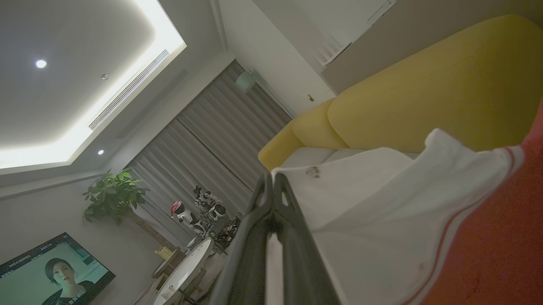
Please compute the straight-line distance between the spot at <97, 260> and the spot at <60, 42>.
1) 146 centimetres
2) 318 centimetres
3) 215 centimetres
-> 3) 215 centimetres
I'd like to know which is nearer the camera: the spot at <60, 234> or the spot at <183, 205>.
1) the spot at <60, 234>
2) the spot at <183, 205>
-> 1) the spot at <60, 234>
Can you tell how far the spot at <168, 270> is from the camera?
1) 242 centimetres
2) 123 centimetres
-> 1) 242 centimetres
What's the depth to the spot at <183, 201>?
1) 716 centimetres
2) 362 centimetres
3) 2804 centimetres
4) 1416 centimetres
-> 2) 362 centimetres
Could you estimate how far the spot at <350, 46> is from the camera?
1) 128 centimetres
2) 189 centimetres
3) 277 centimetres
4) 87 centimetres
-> 1) 128 centimetres
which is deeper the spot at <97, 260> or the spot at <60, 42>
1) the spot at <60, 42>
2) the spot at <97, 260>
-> 2) the spot at <97, 260>
